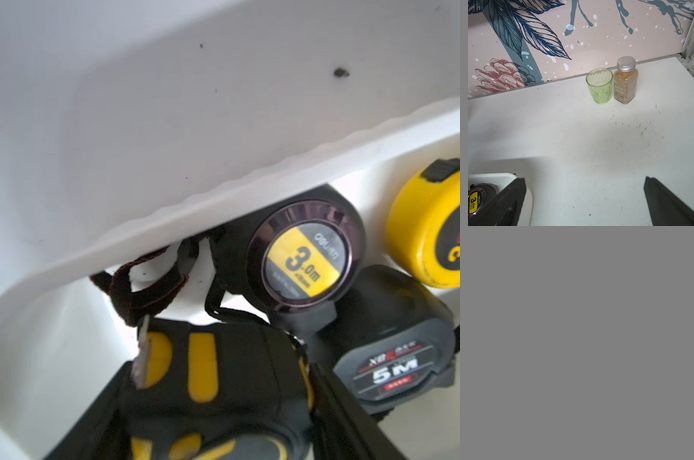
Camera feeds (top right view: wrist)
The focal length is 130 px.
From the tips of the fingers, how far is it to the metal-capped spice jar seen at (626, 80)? 10.5 in
